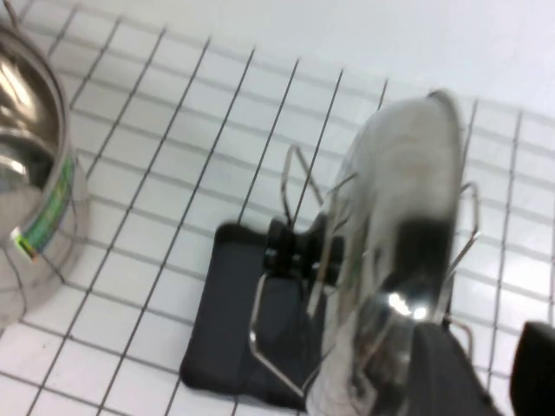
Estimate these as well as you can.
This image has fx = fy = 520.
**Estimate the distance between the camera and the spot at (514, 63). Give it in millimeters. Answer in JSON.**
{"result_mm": 552}

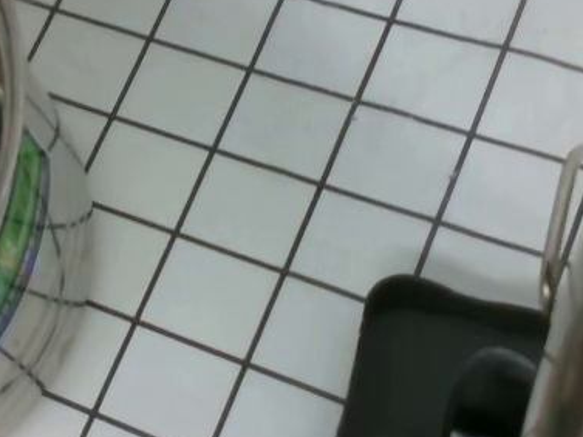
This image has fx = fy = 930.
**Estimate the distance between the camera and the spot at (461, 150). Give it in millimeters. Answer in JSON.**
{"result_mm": 398}

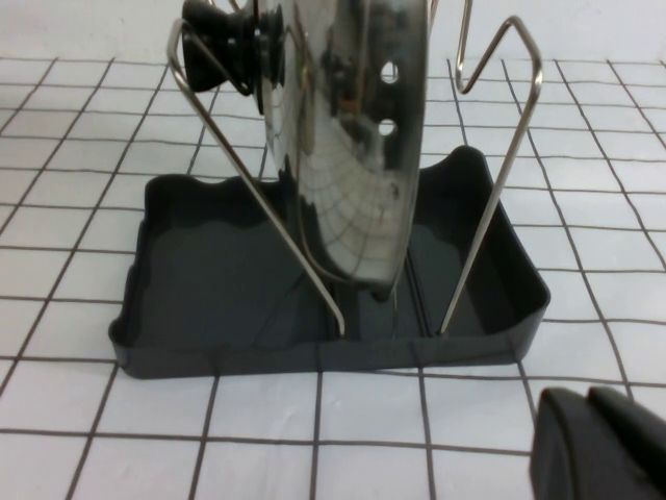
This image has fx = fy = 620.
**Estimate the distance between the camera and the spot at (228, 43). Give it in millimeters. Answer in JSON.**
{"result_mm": 248}

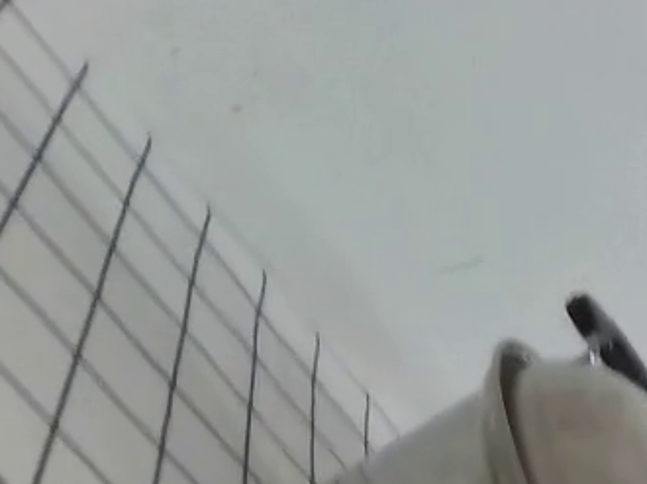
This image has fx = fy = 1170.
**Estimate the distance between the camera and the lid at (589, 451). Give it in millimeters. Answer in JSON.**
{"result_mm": 350}

